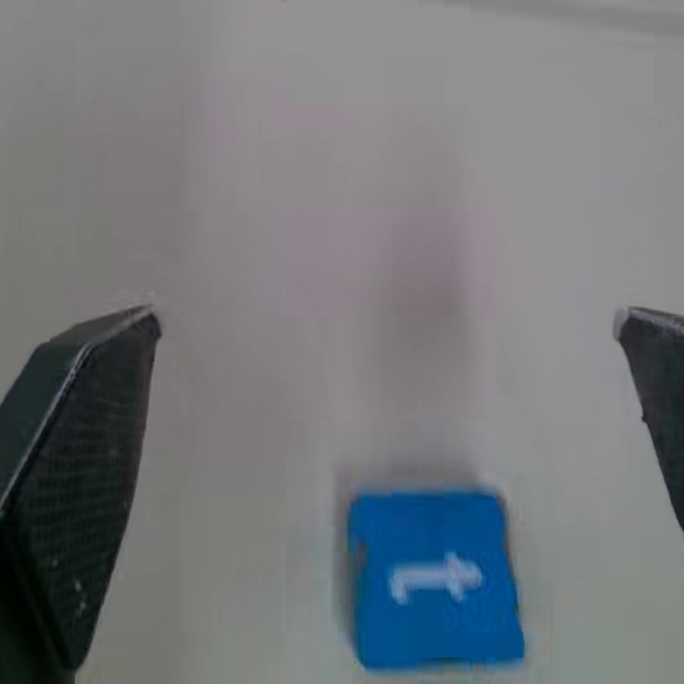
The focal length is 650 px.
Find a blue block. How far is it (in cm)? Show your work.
Pixel: (429, 559)
Edges: (354, 584), (510, 575)
Size in the image = √((510 - 354)² + (584 - 575)²) = 156 px
Actual size ≈ 3.0 cm
Depth = focal length · actual size / size in the image = 650 · 3.0 / 156 = 12.5 cm
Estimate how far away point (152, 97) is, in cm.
15.1
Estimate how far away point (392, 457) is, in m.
0.133
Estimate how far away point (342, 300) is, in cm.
14.2
